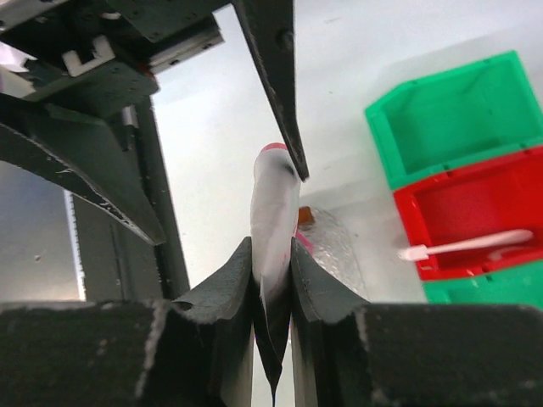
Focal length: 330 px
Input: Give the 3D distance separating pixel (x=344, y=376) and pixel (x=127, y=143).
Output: 55.5 centimetres.
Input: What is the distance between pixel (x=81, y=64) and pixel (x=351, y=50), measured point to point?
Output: 45.1 centimetres.
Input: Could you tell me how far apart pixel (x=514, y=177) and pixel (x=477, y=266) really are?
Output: 16.5 centimetres.
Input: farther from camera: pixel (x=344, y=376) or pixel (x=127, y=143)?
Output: Pixel (x=127, y=143).
